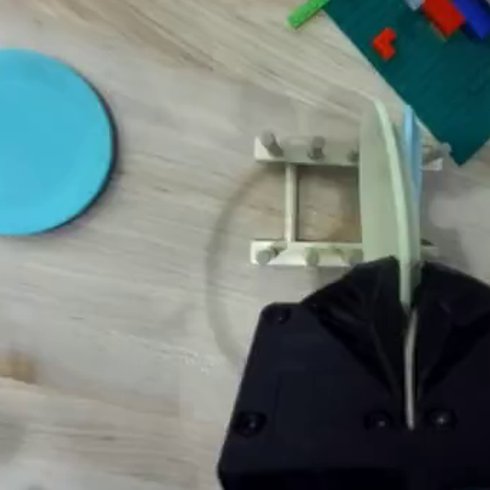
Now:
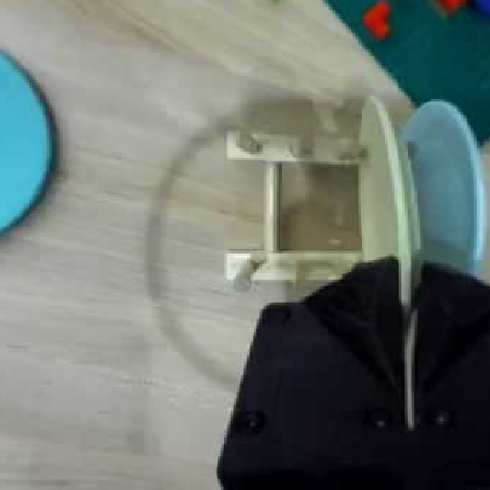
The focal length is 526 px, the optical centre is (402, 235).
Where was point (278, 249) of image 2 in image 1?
[295, 239]
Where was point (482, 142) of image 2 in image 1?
[476, 150]
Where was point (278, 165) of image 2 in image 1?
[296, 167]
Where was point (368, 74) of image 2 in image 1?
[377, 90]
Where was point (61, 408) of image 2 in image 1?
[110, 373]
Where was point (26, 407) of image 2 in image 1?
[82, 370]
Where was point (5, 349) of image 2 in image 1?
[67, 320]
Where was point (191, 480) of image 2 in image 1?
[218, 442]
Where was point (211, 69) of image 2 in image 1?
[245, 87]
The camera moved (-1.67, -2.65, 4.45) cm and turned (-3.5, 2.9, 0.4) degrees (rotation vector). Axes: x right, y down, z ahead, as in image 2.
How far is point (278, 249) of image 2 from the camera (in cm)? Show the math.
In image 1: (295, 239)
Lens distortion: small
With the camera's turn undone = (295, 239) rotated by (3.5, -2.9, -0.4) degrees = (267, 208)
Shift in y = 208 - 249 = -41 px
Pixels from centre = 208 - 235 = -27 px
Depth = (focal length × move down - pixels from centre × move ahead) / shift = (526 × (-2.65) - (-27) × 4.45) / (-41) = (-1393.9 - (-120.15)) / (-41) = -1273.75 / (-41) = 31.1 cm
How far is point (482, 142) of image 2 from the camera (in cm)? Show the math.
In image 1: (476, 150)
Lens distortion: small
With the camera's turn undone = (476, 150) rotated by (3.5, -2.9, -0.4) degrees = (449, 117)
Shift in x = 449 - 482 = -33 px
Pixels from centre = 449 - 402 = 47 px
Depth = (focal length × move right - pixels from centre × move ahead) / shift = (526 × (-1.67) - 47 × 4.45) / (-33) = (-878.42 - 209.15) / (-33) = -1087.57 / (-33) = 33.0 cm
